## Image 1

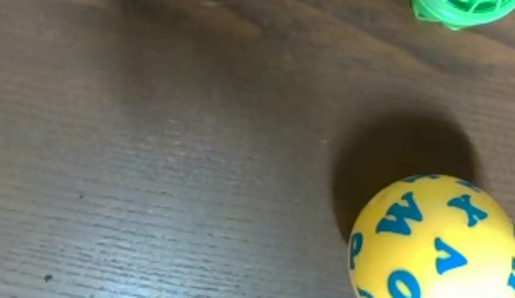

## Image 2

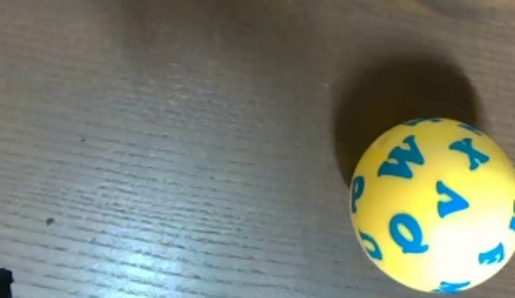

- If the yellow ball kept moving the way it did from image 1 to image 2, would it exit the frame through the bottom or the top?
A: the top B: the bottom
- A
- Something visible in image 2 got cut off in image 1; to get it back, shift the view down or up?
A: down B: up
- A
